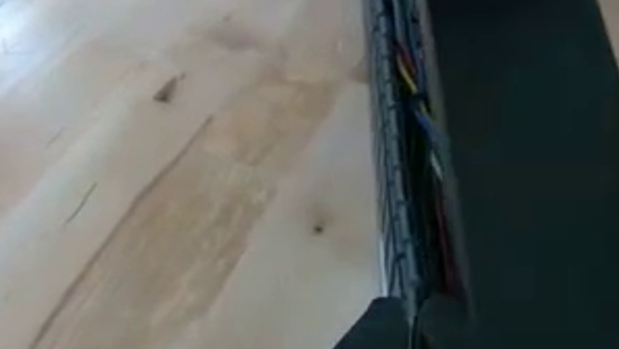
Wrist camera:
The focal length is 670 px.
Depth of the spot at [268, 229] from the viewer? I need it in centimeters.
Approx. 24.5 centimeters.
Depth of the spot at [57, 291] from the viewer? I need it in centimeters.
Approx. 22.5 centimeters.
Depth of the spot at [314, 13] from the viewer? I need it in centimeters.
Approx. 34.8 centimeters.
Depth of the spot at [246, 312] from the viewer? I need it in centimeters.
Approx. 21.9 centimeters.
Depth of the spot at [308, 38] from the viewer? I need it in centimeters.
Approx. 33.3 centimeters.
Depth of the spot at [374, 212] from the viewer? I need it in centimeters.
Approx. 25.1 centimeters.
